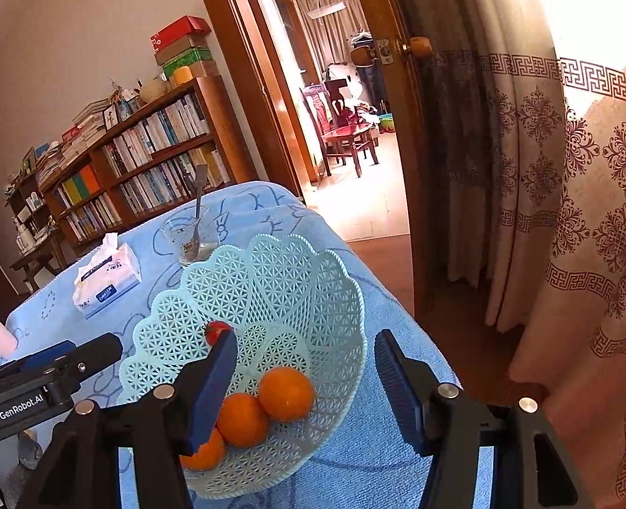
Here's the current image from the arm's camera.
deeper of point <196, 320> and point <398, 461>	point <196, 320>
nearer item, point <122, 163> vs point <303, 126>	point <122, 163>
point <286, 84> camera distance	198.7 cm
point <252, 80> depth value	114.4 cm
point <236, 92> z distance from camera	118.2 cm
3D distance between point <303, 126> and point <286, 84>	44.6 cm
